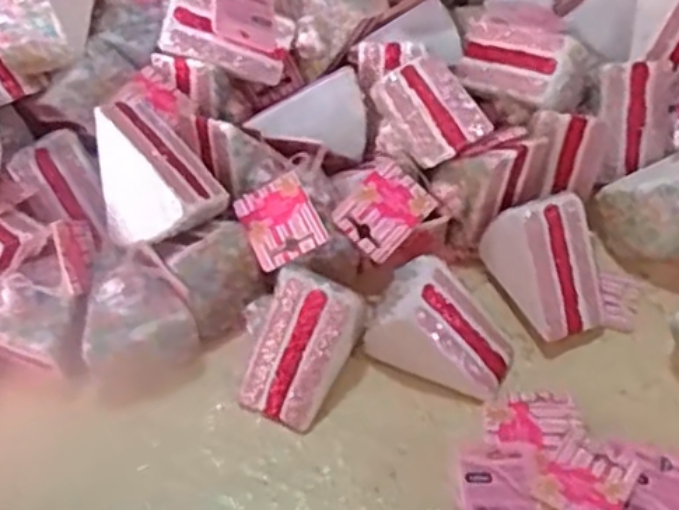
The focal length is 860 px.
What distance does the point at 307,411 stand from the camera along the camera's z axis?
53.5cm

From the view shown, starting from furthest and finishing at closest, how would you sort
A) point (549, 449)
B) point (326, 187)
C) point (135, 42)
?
1. point (135, 42)
2. point (326, 187)
3. point (549, 449)

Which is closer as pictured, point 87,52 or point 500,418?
point 500,418

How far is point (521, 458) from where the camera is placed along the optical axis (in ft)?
1.677

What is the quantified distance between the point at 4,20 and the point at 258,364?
0.953 feet

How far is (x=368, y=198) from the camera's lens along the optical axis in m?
0.567

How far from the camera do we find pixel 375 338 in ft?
1.854

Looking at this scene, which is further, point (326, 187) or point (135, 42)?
point (135, 42)

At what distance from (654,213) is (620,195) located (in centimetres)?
2.8

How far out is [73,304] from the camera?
534mm

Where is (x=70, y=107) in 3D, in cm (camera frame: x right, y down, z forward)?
(-18.7, -10.3, 59.2)

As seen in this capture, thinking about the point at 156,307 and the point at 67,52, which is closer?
the point at 156,307

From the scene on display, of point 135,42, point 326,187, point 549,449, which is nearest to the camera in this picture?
point 549,449

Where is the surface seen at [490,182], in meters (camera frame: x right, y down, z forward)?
(0.100, -0.048, 0.568)

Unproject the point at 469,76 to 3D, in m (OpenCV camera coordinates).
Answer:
(0.097, -0.134, 0.644)

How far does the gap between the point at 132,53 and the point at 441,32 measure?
0.239 meters

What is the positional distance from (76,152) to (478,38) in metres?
0.306

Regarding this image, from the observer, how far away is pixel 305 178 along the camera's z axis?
576 mm

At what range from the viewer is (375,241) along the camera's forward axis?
0.565m

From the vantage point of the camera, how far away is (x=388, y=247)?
566 millimetres

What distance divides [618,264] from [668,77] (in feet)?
0.497

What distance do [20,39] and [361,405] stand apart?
338mm

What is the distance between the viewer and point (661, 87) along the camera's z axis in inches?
25.83
